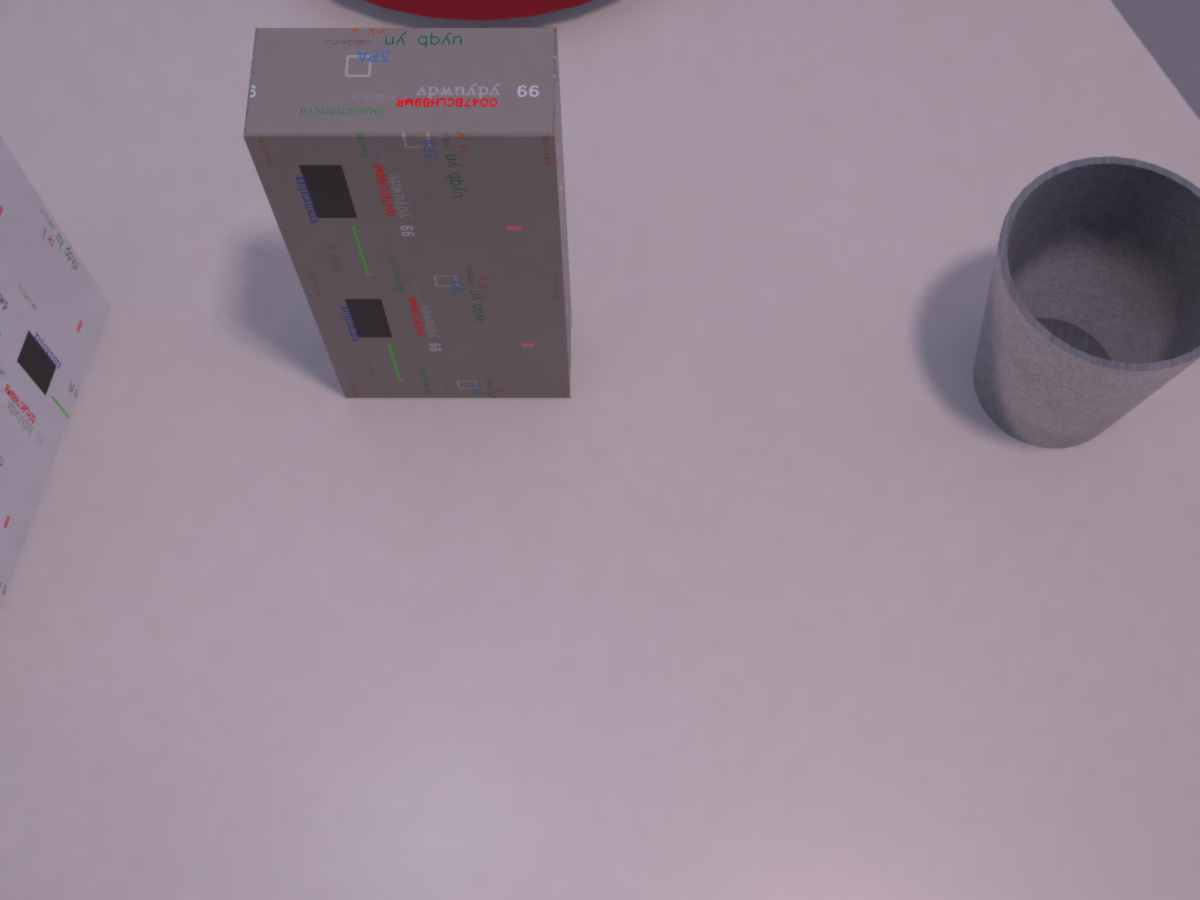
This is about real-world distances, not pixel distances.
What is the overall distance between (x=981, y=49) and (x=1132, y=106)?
72 millimetres

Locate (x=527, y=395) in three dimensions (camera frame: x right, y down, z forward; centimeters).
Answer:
(-3.0, -2.3, 61.7)

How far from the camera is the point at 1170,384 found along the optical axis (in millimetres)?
620

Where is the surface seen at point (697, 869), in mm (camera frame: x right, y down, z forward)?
(36, 154, 546)

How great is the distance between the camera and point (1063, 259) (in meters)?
0.59

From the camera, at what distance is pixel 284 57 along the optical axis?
0.46 m

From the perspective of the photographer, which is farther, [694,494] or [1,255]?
[694,494]

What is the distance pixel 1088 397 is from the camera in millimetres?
544

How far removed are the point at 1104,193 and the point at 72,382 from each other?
0.42 m

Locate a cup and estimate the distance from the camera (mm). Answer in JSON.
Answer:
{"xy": [1095, 294], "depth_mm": 607}

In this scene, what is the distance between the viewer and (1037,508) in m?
0.60

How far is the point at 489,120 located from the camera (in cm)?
44.8

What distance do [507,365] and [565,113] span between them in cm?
14.7

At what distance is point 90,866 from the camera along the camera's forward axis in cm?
54.7

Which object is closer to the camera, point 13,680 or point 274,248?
point 13,680

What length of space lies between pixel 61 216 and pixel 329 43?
9.85 inches

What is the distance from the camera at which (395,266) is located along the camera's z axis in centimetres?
51.9

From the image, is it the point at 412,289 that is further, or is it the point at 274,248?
the point at 274,248
